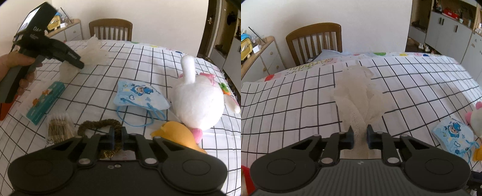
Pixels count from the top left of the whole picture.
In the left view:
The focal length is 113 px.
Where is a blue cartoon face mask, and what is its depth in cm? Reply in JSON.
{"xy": [138, 96], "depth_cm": 21.0}
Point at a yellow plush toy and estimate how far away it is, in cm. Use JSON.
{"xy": [179, 135], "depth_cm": 13.1}
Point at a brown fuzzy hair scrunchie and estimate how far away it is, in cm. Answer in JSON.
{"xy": [98, 124], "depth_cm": 16.9}
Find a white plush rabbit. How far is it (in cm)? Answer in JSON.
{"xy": [199, 102], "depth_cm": 13.0}
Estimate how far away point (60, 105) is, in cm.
21.3
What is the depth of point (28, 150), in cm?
14.3
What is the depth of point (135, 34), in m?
0.95
